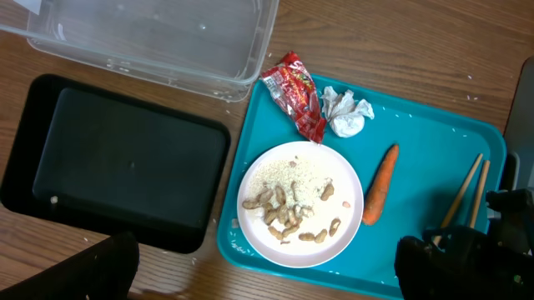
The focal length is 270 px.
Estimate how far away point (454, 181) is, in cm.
43.3
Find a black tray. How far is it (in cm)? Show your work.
Position in the image: (113, 153)
Opposite edges: (96, 231), (134, 99)
Apparent size = √((134 − 96)² + (231 − 99)²) = 137 px
True size ≈ 19.9 cm
Distance = focal length × true size ÷ apparent size = 270 × 19.9 ÷ 137 = 39.2 cm
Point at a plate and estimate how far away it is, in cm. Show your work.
Position in the image: (315, 254)
Opposite edges: (237, 205), (363, 205)
Apparent size = 363 − 237 = 126 px
True size ≈ 18.5 cm
Distance = focal length × true size ÷ apparent size = 270 × 18.5 ÷ 126 = 39.6 cm
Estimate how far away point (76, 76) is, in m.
0.39
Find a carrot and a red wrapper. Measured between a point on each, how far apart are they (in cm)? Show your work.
Carrot: at (375, 200), depth ≈ 39.8 cm
Red wrapper: at (288, 82), depth ≈ 38.5 cm
Difference in the image plane ≈ 21.5 cm
Depth difference = 39.8 − 38.5 = 1.3 cm
Distance = √(difference in the image plane² + depth difference²) = √(21.5² + 1.3²) = 21.5 cm
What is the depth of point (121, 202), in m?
0.40
